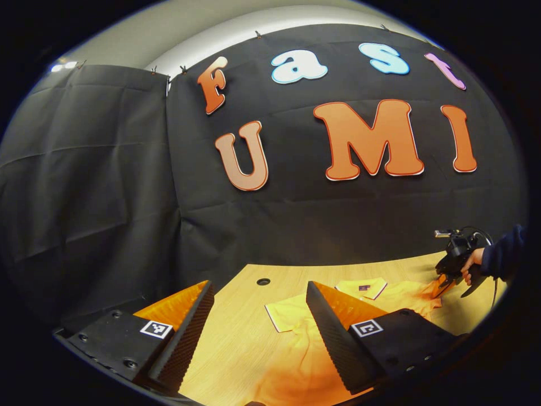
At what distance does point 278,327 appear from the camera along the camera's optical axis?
1.188 ft

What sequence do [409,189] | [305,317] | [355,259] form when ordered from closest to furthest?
[305,317], [409,189], [355,259]

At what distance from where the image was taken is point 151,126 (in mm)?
661

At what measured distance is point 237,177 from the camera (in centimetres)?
70.0

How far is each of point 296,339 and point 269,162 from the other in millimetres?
641

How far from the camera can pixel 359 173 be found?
55.6 centimetres

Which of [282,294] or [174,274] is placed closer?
[282,294]

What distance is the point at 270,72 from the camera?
1.834 ft

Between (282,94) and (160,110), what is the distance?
2.113ft

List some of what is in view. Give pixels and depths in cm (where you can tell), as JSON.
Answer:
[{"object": "orange short-sleeved polo shirt", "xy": [293, 361]}, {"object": "pale wooden table", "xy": [236, 338], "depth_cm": 32.6}]

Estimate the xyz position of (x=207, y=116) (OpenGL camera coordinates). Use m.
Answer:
(-0.275, 0.445, -0.691)

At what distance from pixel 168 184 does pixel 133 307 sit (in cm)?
64.8

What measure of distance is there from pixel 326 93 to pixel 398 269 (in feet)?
2.550

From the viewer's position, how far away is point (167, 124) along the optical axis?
2.473ft

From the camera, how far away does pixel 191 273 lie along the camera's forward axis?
0.720m

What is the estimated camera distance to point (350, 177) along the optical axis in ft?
1.870

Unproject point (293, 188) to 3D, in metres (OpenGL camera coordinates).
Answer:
(0.085, 0.059, -0.646)

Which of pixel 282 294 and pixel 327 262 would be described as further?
pixel 327 262
